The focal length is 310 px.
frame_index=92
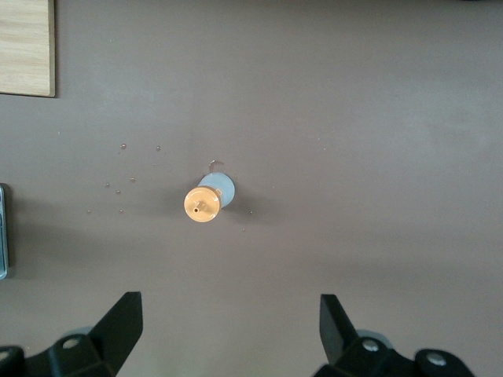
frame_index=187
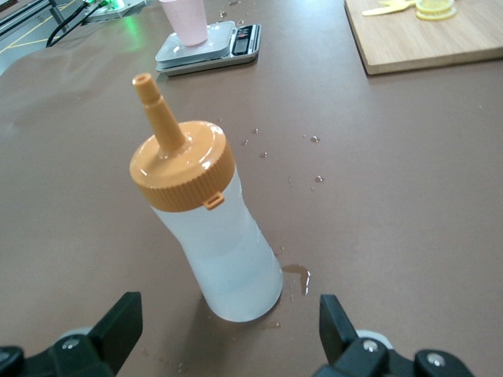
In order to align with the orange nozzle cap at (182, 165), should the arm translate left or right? left
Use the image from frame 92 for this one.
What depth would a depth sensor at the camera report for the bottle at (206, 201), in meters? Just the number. 0.448
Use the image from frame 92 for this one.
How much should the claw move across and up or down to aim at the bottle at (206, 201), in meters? 0.056 to the left / 0.010 up
